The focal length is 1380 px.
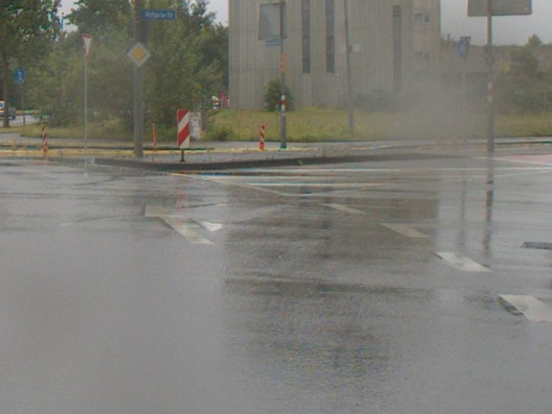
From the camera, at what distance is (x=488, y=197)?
3672 cm

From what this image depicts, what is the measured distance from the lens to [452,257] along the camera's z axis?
12861mm

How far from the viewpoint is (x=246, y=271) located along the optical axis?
92.9 ft

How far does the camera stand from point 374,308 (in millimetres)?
9654

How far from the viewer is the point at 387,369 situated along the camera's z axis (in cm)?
760

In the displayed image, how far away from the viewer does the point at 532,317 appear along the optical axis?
390 inches

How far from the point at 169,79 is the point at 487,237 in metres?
17.1

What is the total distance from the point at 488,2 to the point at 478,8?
32 centimetres

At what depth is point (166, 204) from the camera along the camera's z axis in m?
28.2

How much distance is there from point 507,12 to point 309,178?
503 inches

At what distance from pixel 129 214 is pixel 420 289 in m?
20.3

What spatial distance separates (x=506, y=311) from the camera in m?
9.68

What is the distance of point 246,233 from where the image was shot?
2834cm

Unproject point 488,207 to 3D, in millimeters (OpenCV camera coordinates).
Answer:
(5400, -36, 36753)

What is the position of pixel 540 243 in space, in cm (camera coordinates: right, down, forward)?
(269, 34, 1482)

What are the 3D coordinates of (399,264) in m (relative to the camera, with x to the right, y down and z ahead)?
(1.02, 0.46, 12.04)
